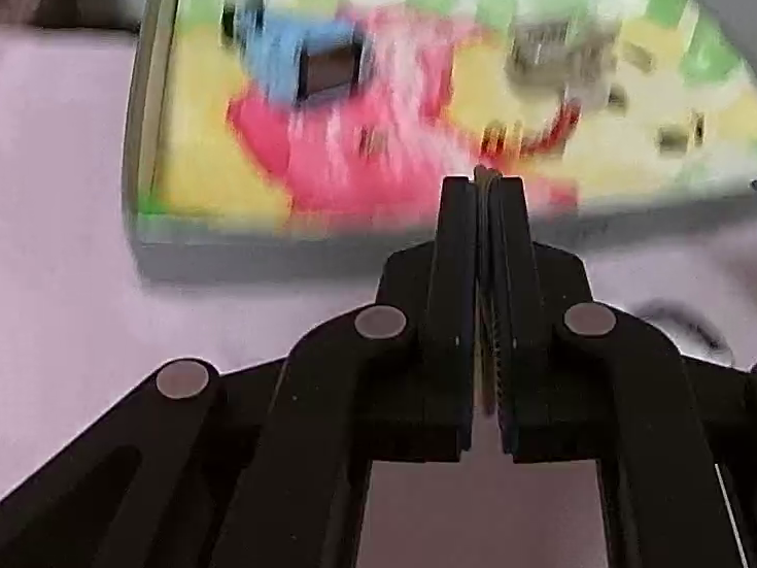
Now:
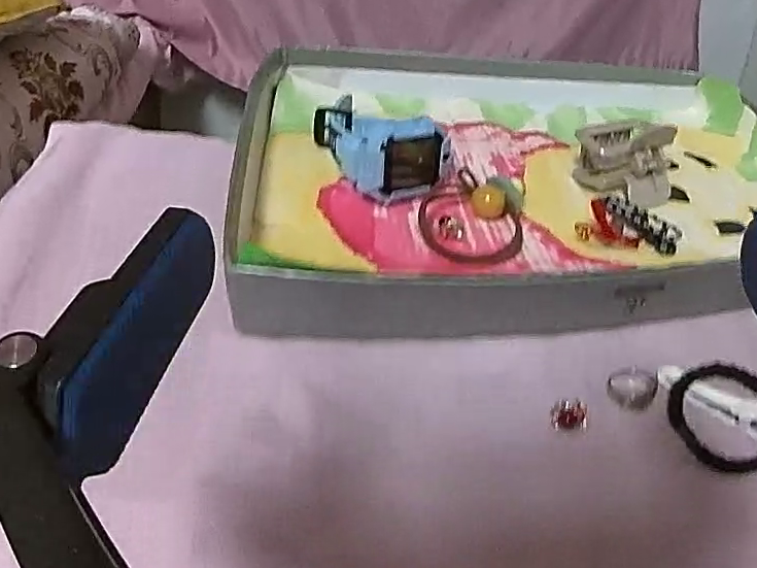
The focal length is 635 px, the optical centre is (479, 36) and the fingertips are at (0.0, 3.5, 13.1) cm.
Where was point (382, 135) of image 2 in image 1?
[296, 38]
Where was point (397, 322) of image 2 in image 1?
[315, 272]
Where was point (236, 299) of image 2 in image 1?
[140, 253]
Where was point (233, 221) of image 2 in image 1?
[133, 158]
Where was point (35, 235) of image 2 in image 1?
out of view
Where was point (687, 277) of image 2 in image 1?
[632, 218]
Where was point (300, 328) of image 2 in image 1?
[211, 277]
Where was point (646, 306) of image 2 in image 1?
[588, 244]
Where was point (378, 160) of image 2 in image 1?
[292, 66]
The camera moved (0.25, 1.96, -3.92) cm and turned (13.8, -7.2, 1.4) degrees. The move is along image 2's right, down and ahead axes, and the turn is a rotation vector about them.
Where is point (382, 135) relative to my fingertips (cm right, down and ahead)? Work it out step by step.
In image 1: (296, 38)
Lens distortion: small
Corrected for the turn = (296, 38) rotated by (-13.8, 7.2, -1.4) degrees = (378, 196)
Disparity in y = 196 - 135 = 61 px
Pixels from centre = 196 - 36 = 160 px
Depth = (focal length * move down - pixels from centre * move ahead) / disparity = (635 * 1.96 - 160 * (-3.92)) / 61 = (1244.6 - (-627.2)) / 61 = 1871.8 / 61 = 30.7 cm
Right of the camera = (x - centre x) * depth / focal length = (382 - 479) * 30.7 / 635 = -4.7 cm
Down from the camera = (y - centre y) * depth / focal length = (135 - 36) * 30.7 / 635 = 4.8 cm
Offset = (right, down, depth) - fingertips = (-4.7, 4.8, 30.7) - (0.0, 3.5, 13.1) = (-4.7, 1.3, 17.6) cm
Between the fingers? no
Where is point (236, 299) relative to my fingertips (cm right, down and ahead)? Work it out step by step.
In image 1: (140, 253)
Lens distortion: significant, but it mostly cancels in the depth
Corrected for the turn = (140, 253) rotated by (-13.8, 7.2, -1.4) degrees = (211, 431)
Disparity in y = 431 - 299 = 132 px
Pixels from centre = 431 - 36 = 395 px
Depth = (focal length * move down - pixels from centre * move ahead) / disparity = (635 * 1.96 - 395 * (-3.92)) / 132 = (1244.6 - (-1548.4)) / 132 = 2793 / 132 = 21.2 cm
Right of the camera: about -9.1 cm
Down from the camera: about 9.8 cm
Offset = (right, down, depth) - fingertips = (-9.1, 9.8, 21.2) - (0.0, 3.5, 13.1) = (-9.1, 6.3, 8.1) cm
Between the fingers? no
